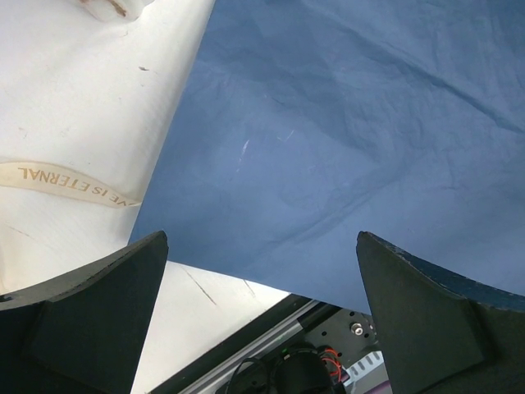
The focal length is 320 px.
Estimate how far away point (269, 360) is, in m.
0.38
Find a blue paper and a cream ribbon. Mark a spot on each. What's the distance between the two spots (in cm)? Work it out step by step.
Blue paper: at (332, 119), depth ~ 31.4 cm
Cream ribbon: at (41, 176), depth ~ 27.7 cm
Difference in the image plane ~ 26.7 cm
Depth difference = 31.4 - 27.7 = 3.7 cm
Distance = sqrt(difference in the image plane**2 + depth difference**2) = sqrt(26.7**2 + 3.7**2) = 27.0 cm
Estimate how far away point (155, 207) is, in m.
0.30
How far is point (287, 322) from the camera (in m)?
0.38
